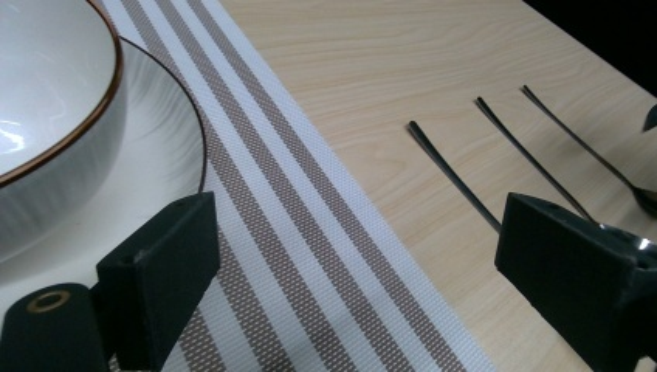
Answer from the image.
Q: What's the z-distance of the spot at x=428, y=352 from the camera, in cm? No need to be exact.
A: About 16 cm from the camera.
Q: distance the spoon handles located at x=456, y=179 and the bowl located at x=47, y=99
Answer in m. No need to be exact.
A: It's about 0.22 m.
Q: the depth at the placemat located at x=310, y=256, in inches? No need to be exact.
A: Estimated at 7 in.
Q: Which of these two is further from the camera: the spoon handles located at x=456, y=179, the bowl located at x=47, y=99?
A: The spoon handles is more distant.
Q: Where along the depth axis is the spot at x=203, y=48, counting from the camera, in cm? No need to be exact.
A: Around 23 cm.
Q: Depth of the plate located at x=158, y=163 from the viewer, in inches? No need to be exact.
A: About 6 in from the camera.
